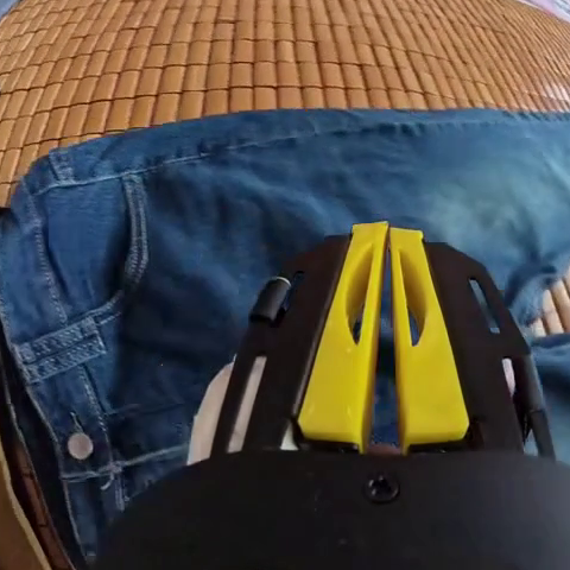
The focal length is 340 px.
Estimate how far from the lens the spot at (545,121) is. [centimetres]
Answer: The spot at (545,121) sits about 30.1 cm away.
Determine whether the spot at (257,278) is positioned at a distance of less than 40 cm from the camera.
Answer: yes
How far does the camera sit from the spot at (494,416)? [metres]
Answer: Looks like 0.058 m.
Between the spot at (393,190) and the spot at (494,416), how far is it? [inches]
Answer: Just about 8.6 in.
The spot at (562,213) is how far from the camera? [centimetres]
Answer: That's 25.8 cm.
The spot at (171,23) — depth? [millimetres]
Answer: Looks like 304 mm.
